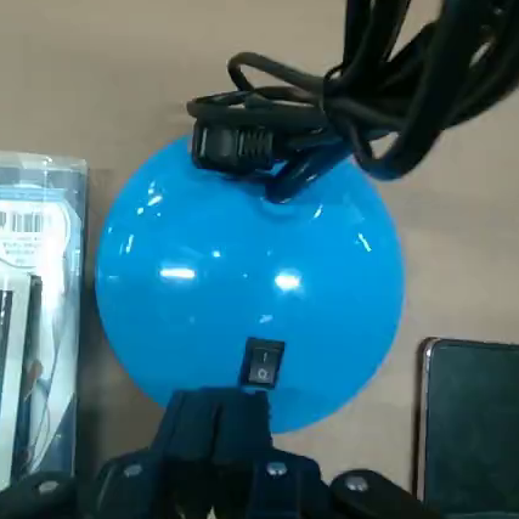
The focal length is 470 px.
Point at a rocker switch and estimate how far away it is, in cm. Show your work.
Position in the image: (264, 361)
Edges: (243, 360), (279, 366)
Size in the image = sqrt((279 - 243)^2 + (366 - 360)^2) = 36 px
Physical size: about 1.4 cm
Distance from the camera = focal length * physical size / size in the image = 470 * 1.4 / 36 = 18.3 cm
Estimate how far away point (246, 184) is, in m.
0.197
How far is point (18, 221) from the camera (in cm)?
19.0
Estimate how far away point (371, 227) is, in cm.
21.7
